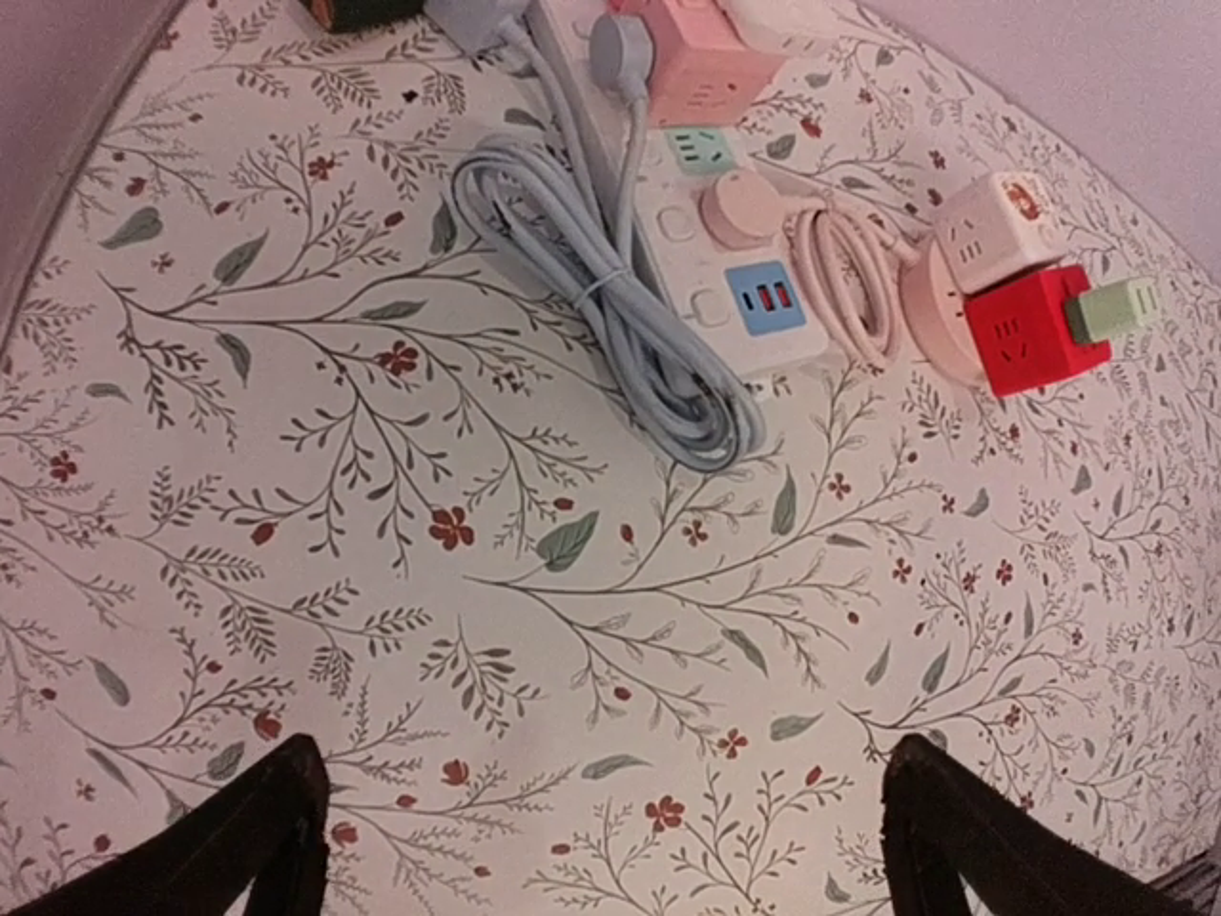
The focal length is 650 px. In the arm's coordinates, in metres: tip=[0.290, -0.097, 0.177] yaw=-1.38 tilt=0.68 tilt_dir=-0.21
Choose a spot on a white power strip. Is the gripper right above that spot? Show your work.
White power strip: pixel (739, 296)
Going straight down, the gripper lands at: (478, 649)
Gap right in the image: about 0.105 m
Gap up in the image: about 0.152 m
Image right, in the arm's axes = (cos(yaw), sin(yaw)) = (cos(-1.38), sin(-1.38)) = (0.190, -0.982)
Image up, in the arm's axes = (-sin(yaw), cos(yaw)) = (0.982, 0.190)
Move = gap right * image right + gap up * image up = 0.105 * (0.190, -0.982) + 0.152 * (0.982, 0.190) = (0.169, -0.074) m
Target = tip + move = (0.290, -0.097) + (0.169, -0.074) = (0.459, -0.171) m
Distance to move = sqrt(0.169^2 + (-0.074)^2) = 0.184 m
Lined up (within 0.02 m)? 0.184 >= 0.02, so no
